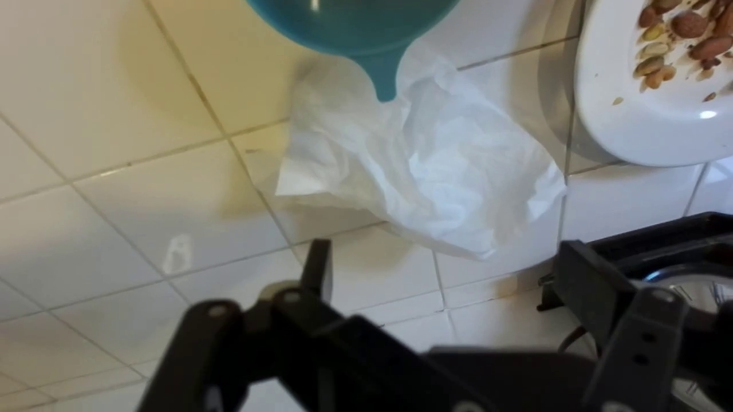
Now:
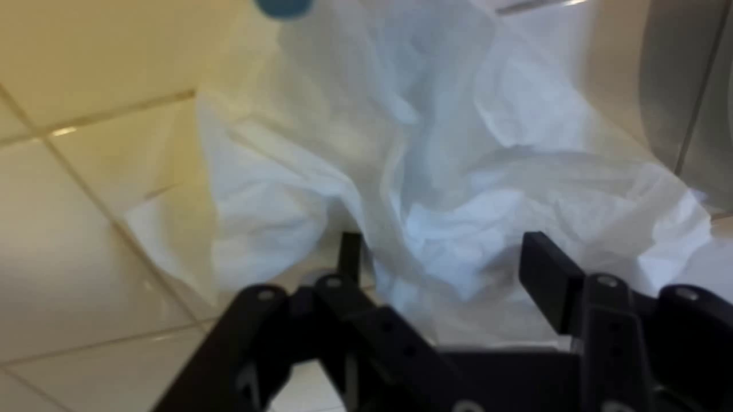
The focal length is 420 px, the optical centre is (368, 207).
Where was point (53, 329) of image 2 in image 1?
[204, 252]
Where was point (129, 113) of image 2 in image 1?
[275, 125]
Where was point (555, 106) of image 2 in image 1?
[494, 113]
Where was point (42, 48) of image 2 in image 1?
[240, 96]
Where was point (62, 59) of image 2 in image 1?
[248, 101]
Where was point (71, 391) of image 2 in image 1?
[204, 296]
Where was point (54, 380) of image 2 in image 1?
[196, 288]
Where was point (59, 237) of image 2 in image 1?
[223, 193]
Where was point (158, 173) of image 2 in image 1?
[284, 155]
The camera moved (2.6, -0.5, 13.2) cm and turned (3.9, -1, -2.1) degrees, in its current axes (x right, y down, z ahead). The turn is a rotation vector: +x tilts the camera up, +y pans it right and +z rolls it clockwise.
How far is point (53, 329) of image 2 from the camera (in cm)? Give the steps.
Match in image 1: (204, 252)
Lens distortion: small
Without the rotation = (204, 252) rotated by (-3.9, 1, 2.1) degrees = (209, 275)
Disparity in x = 209 - 53 = 156 px
Pixels from centre = 209 - 368 = -159 px
Depth = (focal length × move right - pixels from centre × move ahead) / disparity = (420 × 2.6 - (-159) × 13.2) / 156 = (1092 - (-2098.8)) / 156 = 3190.8 / 156 = 20.5 cm
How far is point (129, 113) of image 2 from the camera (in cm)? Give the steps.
Match in image 1: (275, 125)
Lens distortion: small
Without the rotation = (275, 125) rotated by (-3.9, 1, 2.1) degrees = (286, 151)
Disparity in x = 286 - 129 = 157 px
Pixels from centre = 286 - 368 = -82 px
Depth = (focal length × move right - pixels from centre × move ahead) / disparity = (420 × 2.6 - (-82) × 13.2) / 157 = (1092 - (-1082.4)) / 157 = 2174.4 / 157 = 13.8 cm
